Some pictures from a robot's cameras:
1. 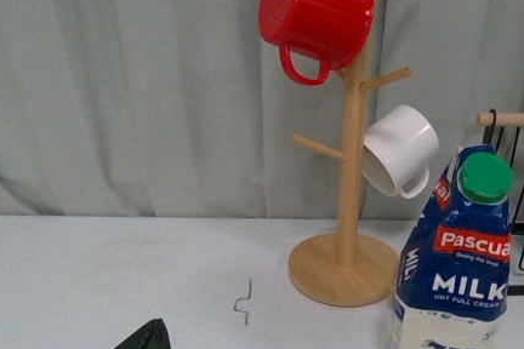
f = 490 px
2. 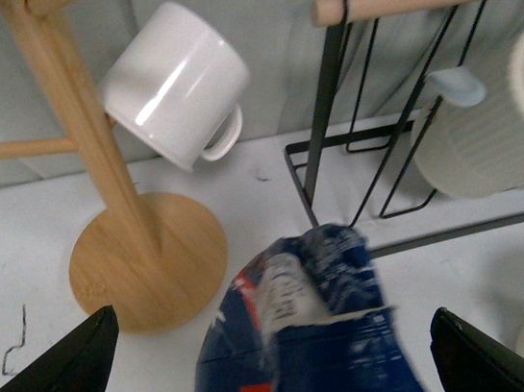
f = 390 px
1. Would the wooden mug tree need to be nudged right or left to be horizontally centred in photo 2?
right
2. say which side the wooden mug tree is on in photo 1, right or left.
right
